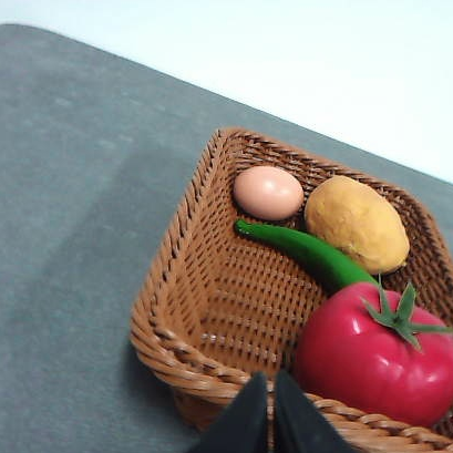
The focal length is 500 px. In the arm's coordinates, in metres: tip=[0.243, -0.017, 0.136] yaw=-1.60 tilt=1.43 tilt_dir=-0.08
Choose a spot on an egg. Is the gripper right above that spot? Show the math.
Egg: at (268, 193)
Going straight down, the gripper lands: below the image
Offset right in the image ≈ 0.018 m
Offset up in the image ≈ 0.280 m
Image right, in the arm's axes = (cos(yaw), sin(yaw)) = (cos(-1.60), sin(-1.60)) = (-0.029, -1.000)
Image up, in the arm's axes = (-sin(yaw), cos(yaw)) = (1.000, -0.029)
Move = offset right × image right + offset up × image up = 0.018 × (-0.029, -1.000) + 0.280 × (1.000, -0.029) = (0.279, -0.026) m
New position = tip + move = (0.243, -0.017) + (0.279, -0.026) = (0.522, -0.043) m
Distance to move = √(0.279² + (-0.026)²) = 0.280 m
Lined up (within 0.02 m)? 0.280 ≥ 0.02, so no
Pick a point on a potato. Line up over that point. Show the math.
Potato: at (357, 224)
Going straight down, the gripper lands: below the image
Offset right in the image ≈ 0.083 m
Offset up in the image ≈ 0.247 m
Image right, in the arm's axes = (cos(yaw), sin(yaw)) = (cos(-1.60), sin(-1.60)) = (-0.029, -1.000)
Image up, in the arm's axes = (-sin(yaw), cos(yaw)) = (1.000, -0.029)
Move = offset right × image right + offset up × image up = 0.083 × (-0.029, -1.000) + 0.247 × (1.000, -0.029) = (0.245, -0.090) m
New position = tip + move = (0.243, -0.017) + (0.245, -0.090) = (0.488, -0.107) m
Distance to move = √(0.245² + (-0.090)²) = 0.261 m
Already lined up (within 0.02 m)? 0.261 ≥ 0.02, so no
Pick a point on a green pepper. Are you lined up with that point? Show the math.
Green pepper: at (309, 251)
Going straight down, the gripper lands: below the image
Offset right in the image ≈ 0.054 m
Offset up in the image ≈ 0.231 m
Image right, in the arm's axes = (cos(yaw), sin(yaw)) = (cos(-1.60), sin(-1.60)) = (-0.029, -1.000)
Image up, in the arm's axes = (-sin(yaw), cos(yaw)) = (1.000, -0.029)
Move = offset right × image right + offset up × image up = 0.054 × (-0.029, -1.000) + 0.231 × (1.000, -0.029) = (0.229, -0.061) m
New position = tip + move = (0.243, -0.017) + (0.229, -0.061) = (0.472, -0.078) m
Distance to move = √(0.229² + (-0.061)²) = 0.237 m
Lined up (within 0.02 m)? 0.237 ≥ 0.02, so no
